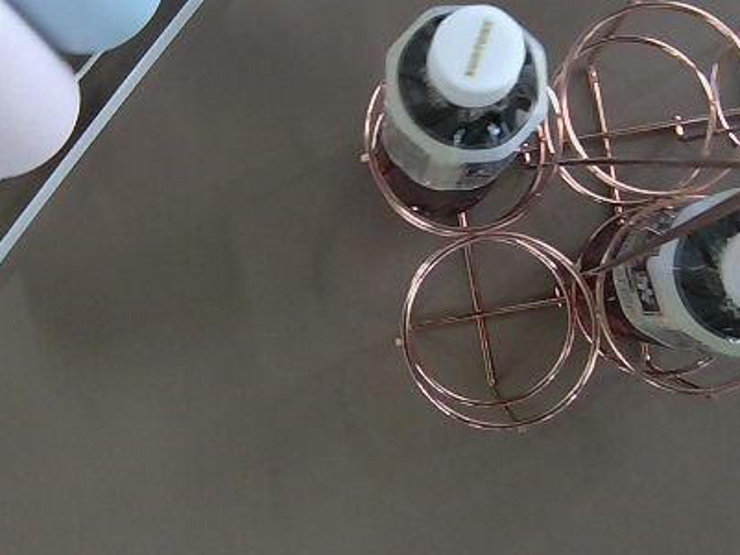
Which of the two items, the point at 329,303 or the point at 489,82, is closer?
the point at 489,82

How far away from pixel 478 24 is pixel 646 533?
0.333 metres

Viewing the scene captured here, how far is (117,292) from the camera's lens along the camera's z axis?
52.8 centimetres

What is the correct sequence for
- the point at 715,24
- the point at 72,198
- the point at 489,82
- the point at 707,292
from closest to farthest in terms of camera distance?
the point at 489,82, the point at 707,292, the point at 715,24, the point at 72,198

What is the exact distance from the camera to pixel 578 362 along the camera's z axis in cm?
50.2

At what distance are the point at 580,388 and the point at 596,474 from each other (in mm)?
52

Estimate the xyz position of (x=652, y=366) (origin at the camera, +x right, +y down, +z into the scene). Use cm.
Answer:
(16.1, 5.1, 48.8)

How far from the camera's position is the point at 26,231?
0.528 meters

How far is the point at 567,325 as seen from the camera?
0.500 metres

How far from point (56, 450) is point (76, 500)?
0.107ft

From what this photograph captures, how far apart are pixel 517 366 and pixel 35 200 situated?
30.4cm

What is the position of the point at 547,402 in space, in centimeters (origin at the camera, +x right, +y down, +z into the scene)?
(10.4, 7.4, 50.4)

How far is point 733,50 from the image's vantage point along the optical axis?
1.612ft

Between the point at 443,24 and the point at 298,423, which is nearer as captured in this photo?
the point at 443,24

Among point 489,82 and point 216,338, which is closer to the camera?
point 489,82

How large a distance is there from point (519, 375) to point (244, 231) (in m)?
0.185

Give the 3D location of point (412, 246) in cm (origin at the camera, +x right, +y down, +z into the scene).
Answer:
(2.5, -1.9, 51.1)

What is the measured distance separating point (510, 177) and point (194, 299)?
20.3 centimetres

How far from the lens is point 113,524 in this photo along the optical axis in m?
0.529

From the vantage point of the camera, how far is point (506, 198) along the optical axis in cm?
50.6

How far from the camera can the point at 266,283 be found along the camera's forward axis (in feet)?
1.705

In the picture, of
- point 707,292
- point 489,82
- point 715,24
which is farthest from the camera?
point 715,24

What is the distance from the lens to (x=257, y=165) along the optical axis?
0.519 meters
